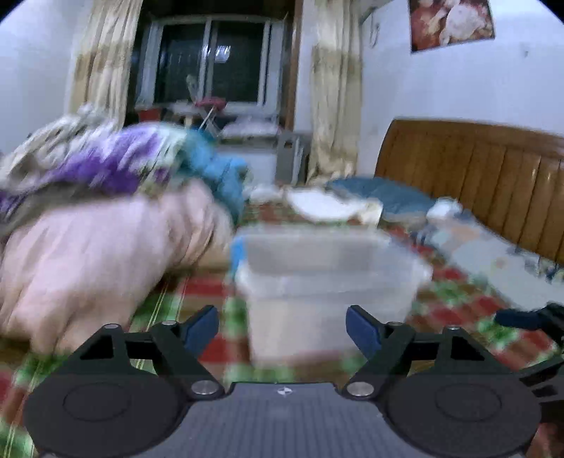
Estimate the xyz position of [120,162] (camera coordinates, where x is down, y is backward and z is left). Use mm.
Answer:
(-165, -407, 303)

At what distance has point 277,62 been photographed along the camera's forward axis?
227.2cm

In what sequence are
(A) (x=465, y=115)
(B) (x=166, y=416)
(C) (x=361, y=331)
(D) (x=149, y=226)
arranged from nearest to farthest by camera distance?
(B) (x=166, y=416), (C) (x=361, y=331), (D) (x=149, y=226), (A) (x=465, y=115)

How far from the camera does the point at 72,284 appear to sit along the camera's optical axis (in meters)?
0.272

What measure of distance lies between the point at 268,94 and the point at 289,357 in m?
2.743

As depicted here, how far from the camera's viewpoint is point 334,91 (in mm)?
1836

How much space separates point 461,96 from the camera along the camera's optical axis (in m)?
0.970

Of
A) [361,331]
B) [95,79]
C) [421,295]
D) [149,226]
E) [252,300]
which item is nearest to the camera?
[361,331]

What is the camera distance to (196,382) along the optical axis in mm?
61

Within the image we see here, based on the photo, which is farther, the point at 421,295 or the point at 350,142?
the point at 350,142

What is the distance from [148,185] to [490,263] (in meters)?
0.901

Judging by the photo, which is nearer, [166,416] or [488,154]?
[166,416]

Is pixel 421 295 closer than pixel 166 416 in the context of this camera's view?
No

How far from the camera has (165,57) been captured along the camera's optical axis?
206.3 centimetres

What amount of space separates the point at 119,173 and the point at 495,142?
1345 millimetres

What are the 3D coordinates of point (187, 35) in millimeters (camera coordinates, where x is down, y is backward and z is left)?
(-2314, -1979, 1016)

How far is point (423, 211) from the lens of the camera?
39.60 inches

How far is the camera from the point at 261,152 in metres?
2.132

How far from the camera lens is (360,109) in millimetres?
1987

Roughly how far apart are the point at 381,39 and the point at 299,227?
6.211 feet

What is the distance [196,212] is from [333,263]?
0.964ft

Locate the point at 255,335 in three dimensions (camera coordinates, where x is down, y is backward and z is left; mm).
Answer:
(110, -327, 35)

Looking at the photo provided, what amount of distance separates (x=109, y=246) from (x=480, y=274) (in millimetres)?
874
